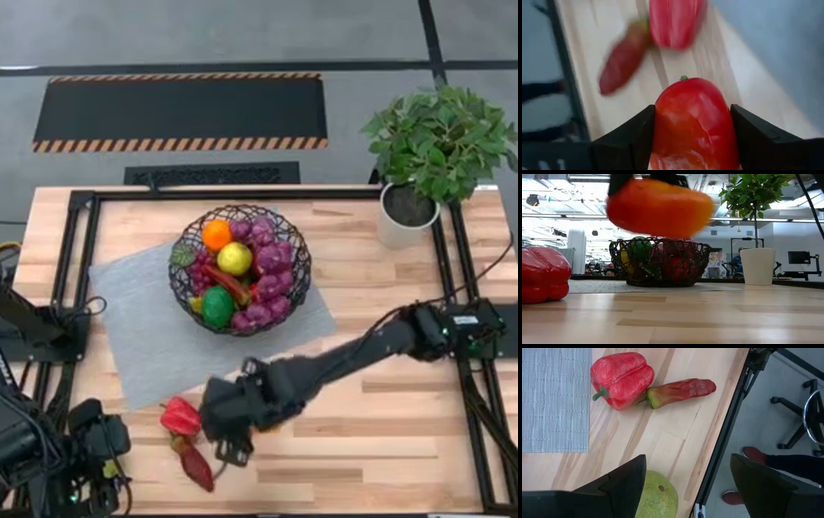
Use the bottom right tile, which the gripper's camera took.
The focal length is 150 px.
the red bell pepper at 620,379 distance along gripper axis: 112 millimeters
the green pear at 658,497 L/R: Left
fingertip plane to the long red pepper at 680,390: 151 millimeters
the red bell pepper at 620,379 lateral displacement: Left by 80 millimeters
